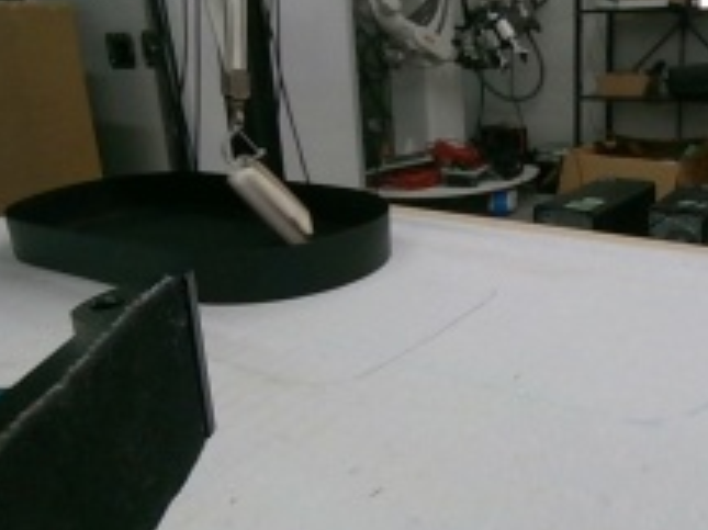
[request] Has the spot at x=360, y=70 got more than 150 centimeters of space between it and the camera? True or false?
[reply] true
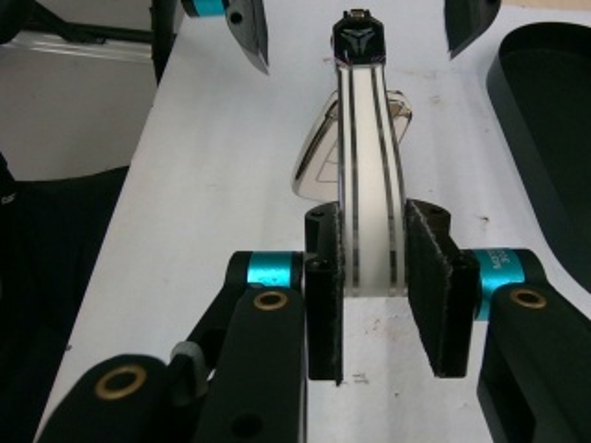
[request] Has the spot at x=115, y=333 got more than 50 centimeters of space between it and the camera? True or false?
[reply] false
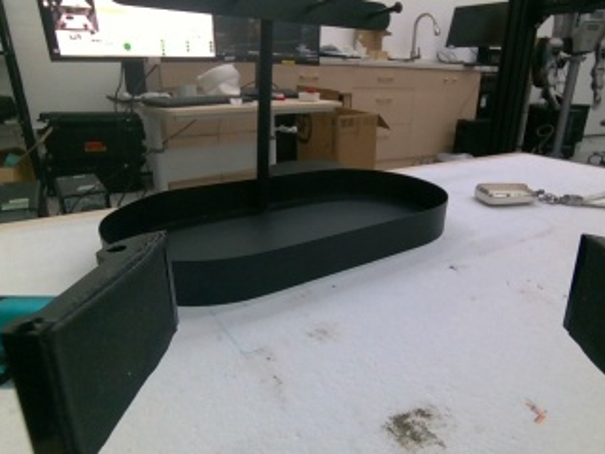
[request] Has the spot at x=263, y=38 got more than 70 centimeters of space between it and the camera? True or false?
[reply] false
